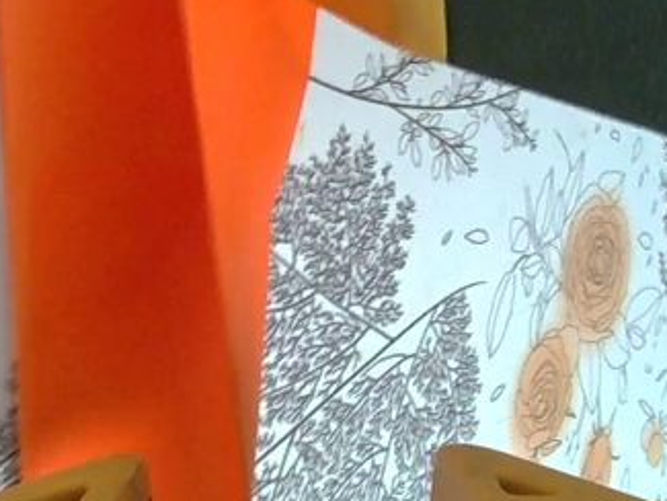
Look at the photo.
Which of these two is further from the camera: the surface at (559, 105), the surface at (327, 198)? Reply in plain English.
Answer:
The surface at (559, 105) lies farther out.
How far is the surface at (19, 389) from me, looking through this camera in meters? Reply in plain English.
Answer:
Around 0.105 meters.
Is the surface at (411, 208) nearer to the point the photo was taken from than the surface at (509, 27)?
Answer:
No
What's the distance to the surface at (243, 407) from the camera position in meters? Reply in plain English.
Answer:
Close to 0.127 meters.
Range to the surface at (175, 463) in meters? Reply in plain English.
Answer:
It's 0.122 meters away.
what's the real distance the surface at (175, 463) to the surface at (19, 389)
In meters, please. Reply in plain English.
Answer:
0.028 meters or so.
